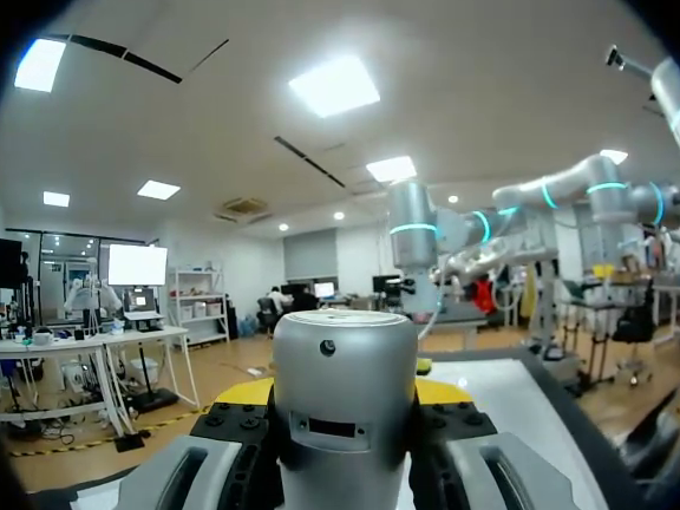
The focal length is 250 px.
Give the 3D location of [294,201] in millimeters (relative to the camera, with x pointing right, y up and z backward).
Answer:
(-815, 969, -4383)

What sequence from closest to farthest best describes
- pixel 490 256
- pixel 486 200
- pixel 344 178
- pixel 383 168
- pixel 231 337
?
pixel 490 256 → pixel 383 168 → pixel 344 178 → pixel 486 200 → pixel 231 337

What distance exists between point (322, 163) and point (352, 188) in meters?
0.989

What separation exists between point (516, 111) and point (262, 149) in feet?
9.342

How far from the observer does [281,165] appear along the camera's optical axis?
10.138ft

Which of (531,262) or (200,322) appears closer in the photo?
(531,262)

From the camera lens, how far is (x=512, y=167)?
9.750 ft

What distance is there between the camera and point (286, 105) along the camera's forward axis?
1973mm

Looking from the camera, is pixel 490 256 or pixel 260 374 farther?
pixel 260 374

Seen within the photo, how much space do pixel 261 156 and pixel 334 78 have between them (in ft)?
4.947

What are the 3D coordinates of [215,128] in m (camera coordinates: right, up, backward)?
(-1.264, 1.309, -2.085)

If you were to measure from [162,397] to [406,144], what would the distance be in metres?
3.790

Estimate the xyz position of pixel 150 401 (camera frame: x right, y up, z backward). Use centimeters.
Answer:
(-173.6, -127.3, -147.0)

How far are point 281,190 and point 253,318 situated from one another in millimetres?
3007

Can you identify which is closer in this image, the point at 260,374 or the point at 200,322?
the point at 260,374

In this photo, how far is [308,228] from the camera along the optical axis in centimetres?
564.7

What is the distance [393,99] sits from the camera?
1965 millimetres

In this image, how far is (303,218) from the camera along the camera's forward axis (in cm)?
519.1

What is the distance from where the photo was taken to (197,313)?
4.130 m

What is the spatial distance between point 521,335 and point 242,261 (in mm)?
5675

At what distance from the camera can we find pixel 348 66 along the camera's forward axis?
1.469 m

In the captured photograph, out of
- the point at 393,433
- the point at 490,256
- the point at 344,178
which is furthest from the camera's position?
the point at 344,178

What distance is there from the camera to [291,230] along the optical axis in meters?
5.762
